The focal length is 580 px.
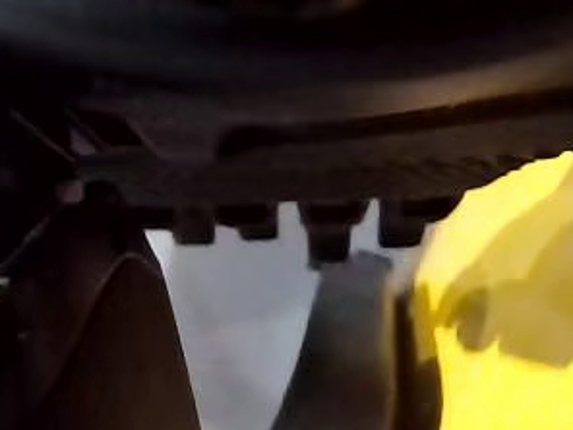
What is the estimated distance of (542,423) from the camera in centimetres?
13.9

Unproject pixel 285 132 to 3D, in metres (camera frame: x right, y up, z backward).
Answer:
(0.000, 0.009, -0.067)

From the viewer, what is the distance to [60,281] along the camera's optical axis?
0.191ft

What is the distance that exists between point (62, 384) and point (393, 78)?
0.044m

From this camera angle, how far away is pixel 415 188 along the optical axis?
0.253 ft

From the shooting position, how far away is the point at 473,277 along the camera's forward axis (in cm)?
16.1

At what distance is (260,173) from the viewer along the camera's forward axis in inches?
2.84

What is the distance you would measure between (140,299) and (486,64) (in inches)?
1.80

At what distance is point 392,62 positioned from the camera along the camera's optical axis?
59 millimetres

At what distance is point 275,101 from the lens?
60 millimetres

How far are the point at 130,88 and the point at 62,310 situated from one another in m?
0.023

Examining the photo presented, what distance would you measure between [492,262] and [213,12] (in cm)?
12.5

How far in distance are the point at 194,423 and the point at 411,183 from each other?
0.044m

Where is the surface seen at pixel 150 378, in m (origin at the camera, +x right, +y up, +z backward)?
(-0.017, -0.020, -0.069)

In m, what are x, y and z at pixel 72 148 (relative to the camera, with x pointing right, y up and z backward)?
(-0.024, 0.007, -0.064)

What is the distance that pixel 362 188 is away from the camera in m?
0.075

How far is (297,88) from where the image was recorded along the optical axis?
59mm

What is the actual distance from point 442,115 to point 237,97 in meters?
0.022
